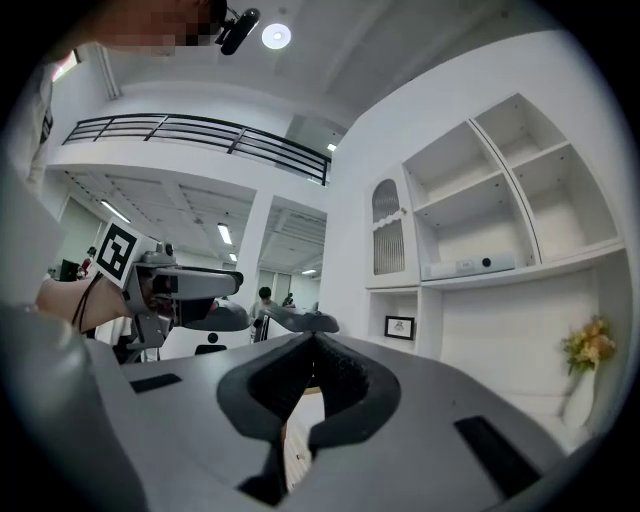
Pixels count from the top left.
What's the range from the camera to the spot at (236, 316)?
Roughly 0.74 m
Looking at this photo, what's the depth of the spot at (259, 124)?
Roughly 2.29 m
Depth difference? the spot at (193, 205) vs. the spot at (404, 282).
Roughly 1.81 m
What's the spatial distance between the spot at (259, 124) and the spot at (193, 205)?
Roughly 2.04 m
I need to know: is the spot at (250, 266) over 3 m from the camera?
No
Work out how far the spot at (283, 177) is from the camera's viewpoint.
Roughly 1.86 m
